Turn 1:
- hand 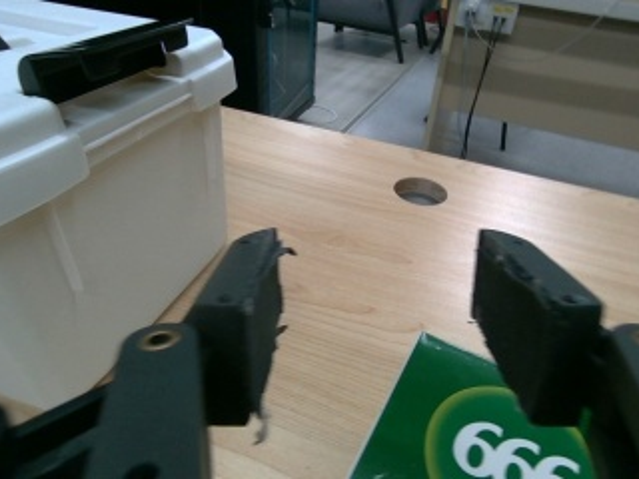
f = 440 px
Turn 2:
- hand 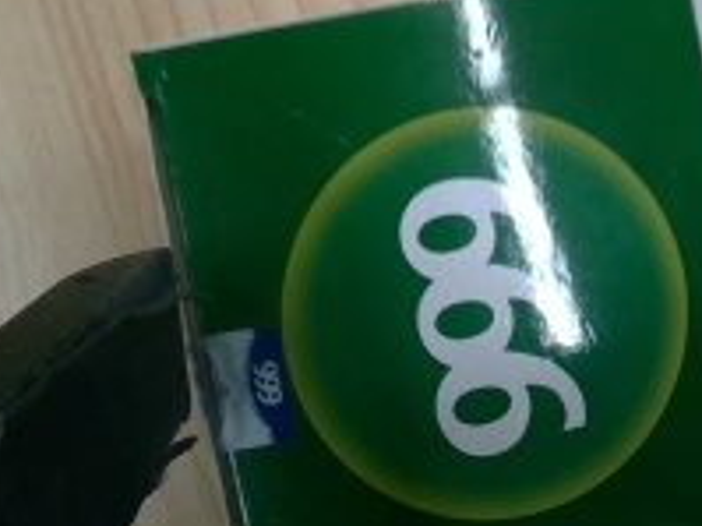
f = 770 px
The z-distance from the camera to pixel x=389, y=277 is 9.9 centimetres.
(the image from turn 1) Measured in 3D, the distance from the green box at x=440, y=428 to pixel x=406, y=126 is 203.4 centimetres.
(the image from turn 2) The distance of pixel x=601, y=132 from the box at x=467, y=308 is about 3.0 centimetres.
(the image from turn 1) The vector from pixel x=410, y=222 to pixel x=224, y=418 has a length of 29.8 centimetres.
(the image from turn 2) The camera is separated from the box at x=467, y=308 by 9.9 centimetres.
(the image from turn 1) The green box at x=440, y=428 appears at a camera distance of 13.3 centimetres.
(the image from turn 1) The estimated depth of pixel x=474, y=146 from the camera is 192.9 centimetres.
